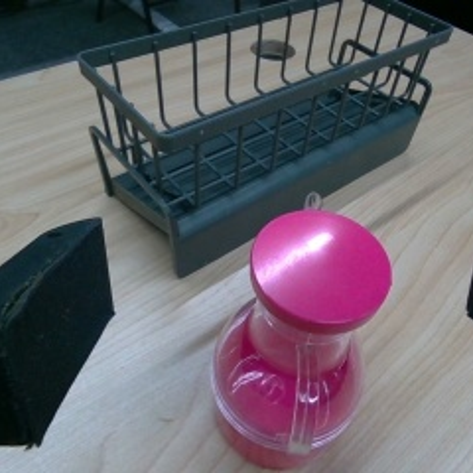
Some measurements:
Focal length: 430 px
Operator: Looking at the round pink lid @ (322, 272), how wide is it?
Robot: about 4.1 cm
